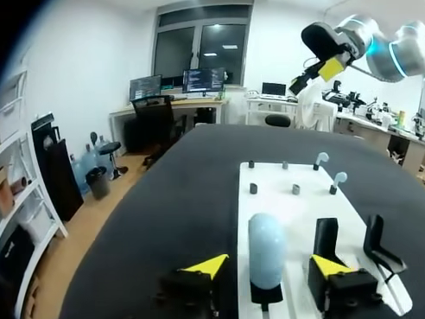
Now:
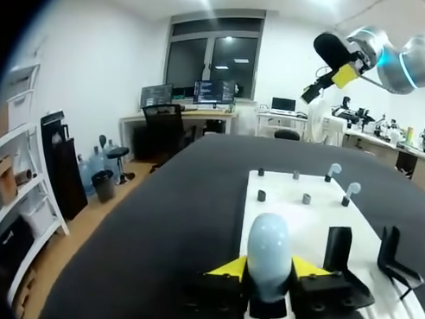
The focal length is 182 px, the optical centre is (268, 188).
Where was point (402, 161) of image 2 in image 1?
[394, 144]
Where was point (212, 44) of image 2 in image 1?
[199, 32]
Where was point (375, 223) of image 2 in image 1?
[362, 210]
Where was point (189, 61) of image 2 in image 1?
[177, 50]
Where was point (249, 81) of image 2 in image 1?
[238, 67]
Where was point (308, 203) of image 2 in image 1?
[298, 193]
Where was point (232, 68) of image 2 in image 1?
[221, 55]
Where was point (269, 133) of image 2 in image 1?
[260, 118]
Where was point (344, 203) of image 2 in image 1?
[331, 191]
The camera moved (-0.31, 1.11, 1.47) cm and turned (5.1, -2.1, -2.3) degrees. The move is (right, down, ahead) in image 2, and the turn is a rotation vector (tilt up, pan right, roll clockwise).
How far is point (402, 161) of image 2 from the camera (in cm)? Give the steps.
Match in image 1: (394, 144)
Lens distortion: too large to triangulate
Depth ≈ 153.6 cm
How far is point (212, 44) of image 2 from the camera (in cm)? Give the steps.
Match in image 1: (199, 32)
Lens distortion: too large to triangulate
Depth ≈ 207.7 cm
